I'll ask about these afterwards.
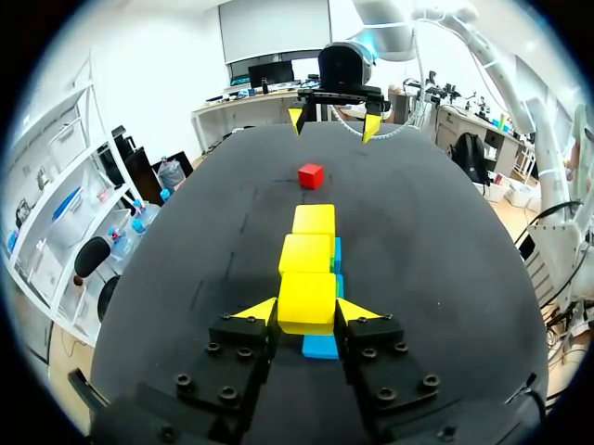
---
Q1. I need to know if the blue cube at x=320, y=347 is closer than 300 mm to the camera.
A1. yes

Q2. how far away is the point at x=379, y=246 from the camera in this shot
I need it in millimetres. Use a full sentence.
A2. The distance from the camera to the point at x=379, y=246 is 231 mm.

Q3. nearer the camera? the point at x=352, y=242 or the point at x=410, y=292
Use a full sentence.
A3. Out of the point at x=352, y=242 and the point at x=410, y=292, closest to the camera is the point at x=410, y=292.

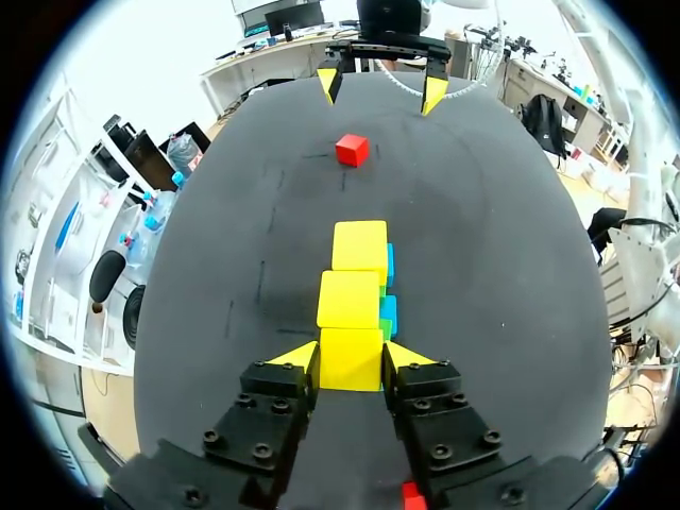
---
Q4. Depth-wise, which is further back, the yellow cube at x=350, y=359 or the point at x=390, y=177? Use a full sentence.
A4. Depth comparison of the yellow cube at x=350, y=359 and the point at x=390, y=177: the farther is the point at x=390, y=177.

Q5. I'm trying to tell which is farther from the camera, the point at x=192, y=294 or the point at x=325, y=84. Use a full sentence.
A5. Out of the point at x=192, y=294 and the point at x=325, y=84, the one further from the camera is the point at x=192, y=294.

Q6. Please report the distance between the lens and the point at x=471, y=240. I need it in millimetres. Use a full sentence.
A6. The estimated depth of the point at x=471, y=240 from the camera is 215 mm.

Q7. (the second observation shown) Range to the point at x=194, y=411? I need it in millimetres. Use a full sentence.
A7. The distance between the lens and the point at x=194, y=411 is 158 mm.

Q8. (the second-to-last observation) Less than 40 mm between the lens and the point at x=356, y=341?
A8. no

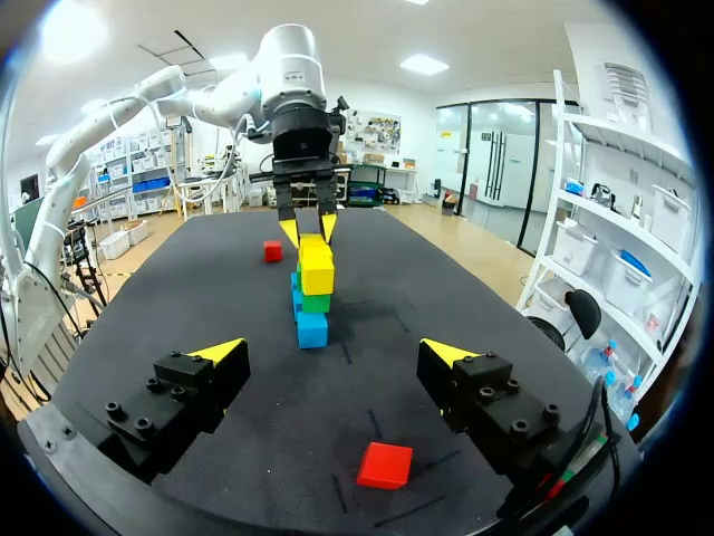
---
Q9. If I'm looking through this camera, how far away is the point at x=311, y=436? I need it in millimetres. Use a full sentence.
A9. In this image, the depth of the point at x=311, y=436 is roughly 151 mm.

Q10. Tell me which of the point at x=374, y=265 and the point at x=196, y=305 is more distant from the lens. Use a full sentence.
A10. Between the point at x=374, y=265 and the point at x=196, y=305, the greater distance from the camera belongs to the point at x=374, y=265.

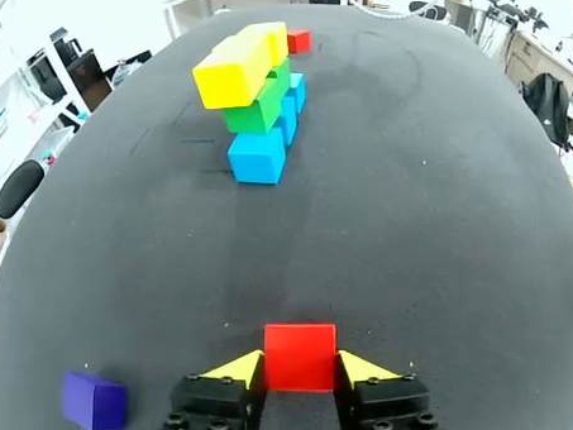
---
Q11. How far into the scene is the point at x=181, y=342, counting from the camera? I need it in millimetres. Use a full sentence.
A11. The point at x=181, y=342 lies at roughly 134 mm from the camera.

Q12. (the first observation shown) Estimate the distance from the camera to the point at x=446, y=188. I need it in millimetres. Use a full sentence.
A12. The distance from the camera to the point at x=446, y=188 comes out to 308 mm.

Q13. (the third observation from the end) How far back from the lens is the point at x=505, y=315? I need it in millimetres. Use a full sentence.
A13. Along the camera's viewing axis, the point at x=505, y=315 is 177 mm out.

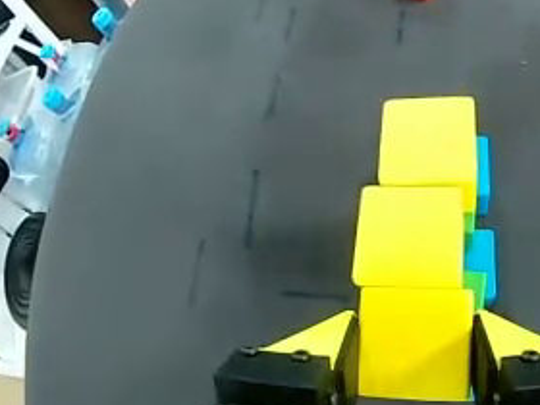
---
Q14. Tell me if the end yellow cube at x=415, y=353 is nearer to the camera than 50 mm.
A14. no

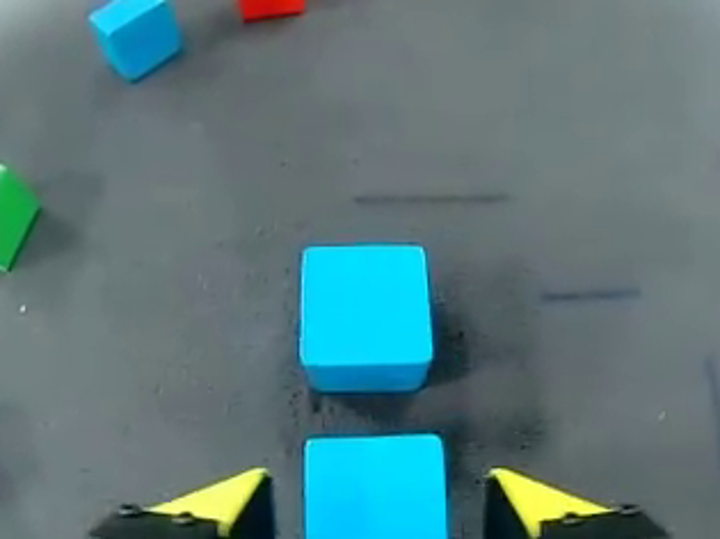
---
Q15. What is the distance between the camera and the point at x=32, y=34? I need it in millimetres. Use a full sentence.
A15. In this image, the depth of the point at x=32, y=34 is roughly 228 mm.

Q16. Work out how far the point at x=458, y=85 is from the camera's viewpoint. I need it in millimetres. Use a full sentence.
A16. The range from the camera to the point at x=458, y=85 is 185 mm.

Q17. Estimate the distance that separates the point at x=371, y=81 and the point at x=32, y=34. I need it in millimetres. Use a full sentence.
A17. The Euclidean distance from the point at x=371, y=81 to the point at x=32, y=34 measures 229 mm.

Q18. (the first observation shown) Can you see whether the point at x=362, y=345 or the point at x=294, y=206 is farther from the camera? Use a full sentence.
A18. Comparing the point at x=294, y=206 and the point at x=362, y=345, the more distant object is the point at x=294, y=206.

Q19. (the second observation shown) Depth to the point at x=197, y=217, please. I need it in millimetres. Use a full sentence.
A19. Relative to the camera, the point at x=197, y=217 sits at a depth of 273 mm.

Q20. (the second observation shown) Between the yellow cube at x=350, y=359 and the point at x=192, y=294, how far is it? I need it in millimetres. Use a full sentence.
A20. The yellow cube at x=350, y=359 lies at a distance from the point at x=192, y=294 of about 227 mm.

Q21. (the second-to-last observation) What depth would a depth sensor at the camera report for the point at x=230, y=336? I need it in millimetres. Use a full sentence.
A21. As far as I can tell, the point at x=230, y=336 is 221 mm from the camera.

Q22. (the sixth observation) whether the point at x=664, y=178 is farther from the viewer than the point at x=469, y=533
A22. yes

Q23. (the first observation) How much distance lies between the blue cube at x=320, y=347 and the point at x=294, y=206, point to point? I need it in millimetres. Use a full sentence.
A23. The vector from the blue cube at x=320, y=347 to the point at x=294, y=206 has a length of 210 mm.

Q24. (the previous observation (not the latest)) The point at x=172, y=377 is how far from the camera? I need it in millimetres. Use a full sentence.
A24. The depth of the point at x=172, y=377 is 228 mm.

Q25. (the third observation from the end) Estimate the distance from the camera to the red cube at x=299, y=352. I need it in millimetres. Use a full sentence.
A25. The z-distance from the camera to the red cube at x=299, y=352 is 103 mm.

